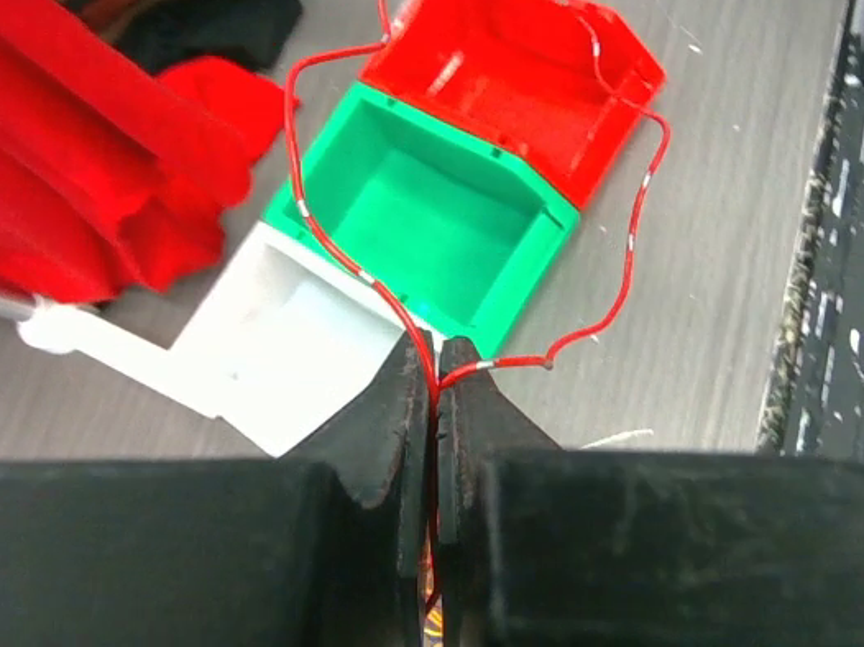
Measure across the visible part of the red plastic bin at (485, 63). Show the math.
Physical span ≈ 18.6 cm
Edges: (411, 0), (632, 131)
Span in pixels = √((632 - 411)² + (131 - 0)²) = 257 px
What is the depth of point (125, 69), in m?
0.374
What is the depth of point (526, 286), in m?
0.476
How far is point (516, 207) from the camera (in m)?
0.522
